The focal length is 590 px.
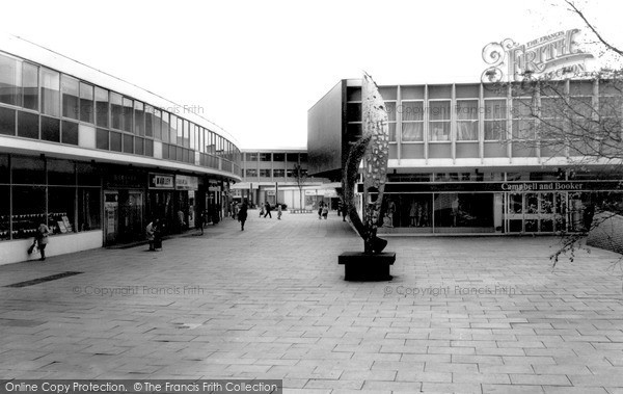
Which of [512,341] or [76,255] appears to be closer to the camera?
[512,341]

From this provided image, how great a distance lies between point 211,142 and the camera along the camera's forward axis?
124 ft

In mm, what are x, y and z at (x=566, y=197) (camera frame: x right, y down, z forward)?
(11782, 0, 27469)

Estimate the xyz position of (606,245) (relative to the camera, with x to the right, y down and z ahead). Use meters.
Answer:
(9.91, 1.64, 19.94)

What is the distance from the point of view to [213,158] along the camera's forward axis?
3759 centimetres

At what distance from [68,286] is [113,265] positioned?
3.91 m

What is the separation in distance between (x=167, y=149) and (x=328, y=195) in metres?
47.1

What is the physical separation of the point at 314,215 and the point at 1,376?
51.0 meters

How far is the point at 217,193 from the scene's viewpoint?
46.0 m

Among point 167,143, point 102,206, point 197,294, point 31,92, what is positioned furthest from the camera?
point 167,143

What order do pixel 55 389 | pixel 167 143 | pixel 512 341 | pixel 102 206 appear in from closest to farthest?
pixel 55 389 → pixel 512 341 → pixel 102 206 → pixel 167 143

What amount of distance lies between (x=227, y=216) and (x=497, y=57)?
115 ft

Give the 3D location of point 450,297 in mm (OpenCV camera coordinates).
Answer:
(2611, 1897, 11195)

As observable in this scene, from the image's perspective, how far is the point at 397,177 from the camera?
28031 millimetres

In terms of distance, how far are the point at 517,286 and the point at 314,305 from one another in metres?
4.68

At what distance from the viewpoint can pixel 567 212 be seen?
571 cm

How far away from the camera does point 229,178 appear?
45875 millimetres

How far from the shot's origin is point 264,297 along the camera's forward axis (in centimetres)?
1148

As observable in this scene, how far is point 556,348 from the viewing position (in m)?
7.25

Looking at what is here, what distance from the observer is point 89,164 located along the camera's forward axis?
867 inches

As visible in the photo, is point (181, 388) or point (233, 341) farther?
point (233, 341)

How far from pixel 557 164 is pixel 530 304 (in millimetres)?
17831

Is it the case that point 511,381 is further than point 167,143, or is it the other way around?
point 167,143
